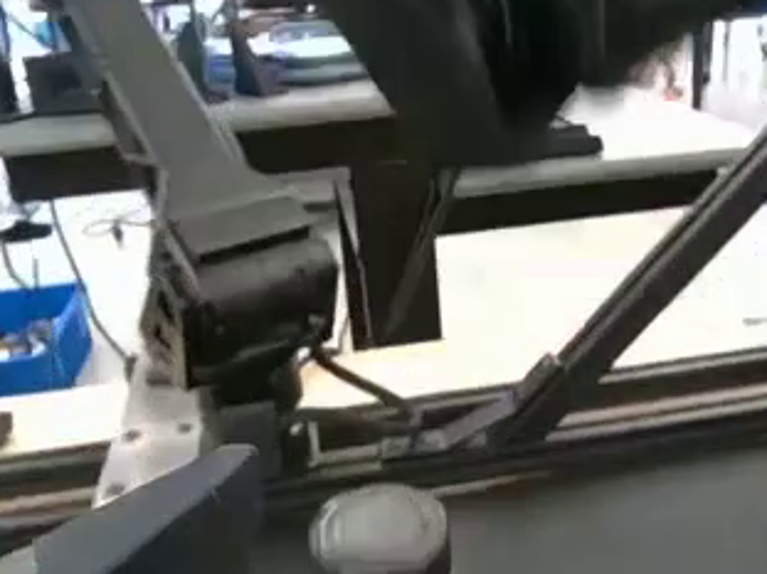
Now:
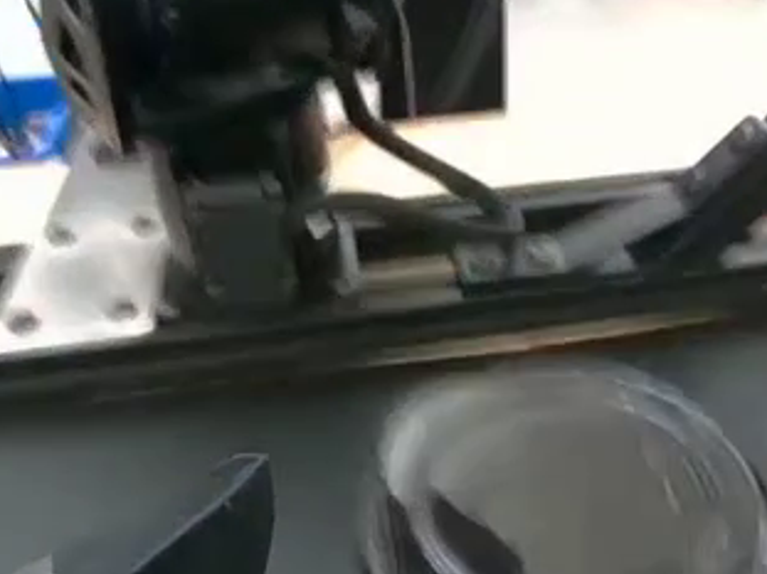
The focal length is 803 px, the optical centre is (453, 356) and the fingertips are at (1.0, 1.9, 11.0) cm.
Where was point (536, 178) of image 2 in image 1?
[434, 389]
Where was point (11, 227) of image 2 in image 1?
[94, 430]
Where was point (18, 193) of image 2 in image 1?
[93, 407]
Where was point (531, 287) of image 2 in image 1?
[424, 459]
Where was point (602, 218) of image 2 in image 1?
[471, 415]
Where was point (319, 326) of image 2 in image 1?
[294, 487]
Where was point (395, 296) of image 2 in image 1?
[342, 468]
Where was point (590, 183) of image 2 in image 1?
[465, 392]
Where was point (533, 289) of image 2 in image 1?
[426, 460]
